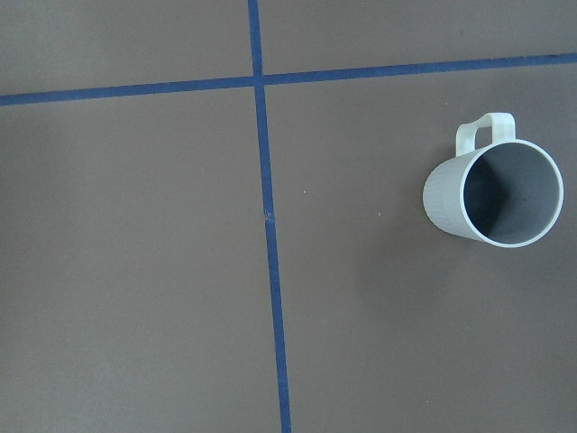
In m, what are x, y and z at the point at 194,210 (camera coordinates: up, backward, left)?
(0.008, -0.414, 0.093)

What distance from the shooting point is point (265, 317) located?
0.417 metres

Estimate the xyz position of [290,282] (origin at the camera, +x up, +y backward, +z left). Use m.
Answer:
(-0.064, -0.417, -0.002)

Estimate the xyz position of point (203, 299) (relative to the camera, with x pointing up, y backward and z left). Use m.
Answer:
(-0.080, -0.416, 0.085)

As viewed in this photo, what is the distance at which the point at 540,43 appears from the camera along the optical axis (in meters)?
0.415

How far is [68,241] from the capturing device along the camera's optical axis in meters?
0.412

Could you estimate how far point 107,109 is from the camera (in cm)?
41.0

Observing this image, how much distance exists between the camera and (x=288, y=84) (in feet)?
1.352

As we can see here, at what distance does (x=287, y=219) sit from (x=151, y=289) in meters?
0.150

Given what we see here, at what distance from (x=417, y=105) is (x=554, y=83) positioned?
140mm

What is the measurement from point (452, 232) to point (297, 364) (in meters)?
0.198

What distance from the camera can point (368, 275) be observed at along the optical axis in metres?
0.418

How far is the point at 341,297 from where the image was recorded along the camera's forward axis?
1.373 feet

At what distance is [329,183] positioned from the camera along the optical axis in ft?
1.363

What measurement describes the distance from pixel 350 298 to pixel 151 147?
24.7 cm

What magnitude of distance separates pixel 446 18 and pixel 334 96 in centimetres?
13.5

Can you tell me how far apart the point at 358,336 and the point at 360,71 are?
26.2 cm

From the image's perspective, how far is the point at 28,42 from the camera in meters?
0.407
